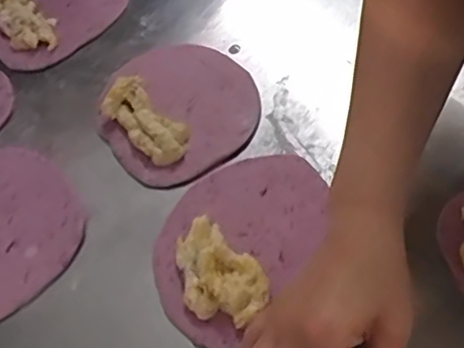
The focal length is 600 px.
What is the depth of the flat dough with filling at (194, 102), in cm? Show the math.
Opposite edges: (99, 116), (261, 116)
Real size ≈ 13.6 cm
Size in pixels = 261 - 99 = 162 px
Distance = focal length · real size / size in pixels = 600 · 13.6 / 162 = 50.4 cm
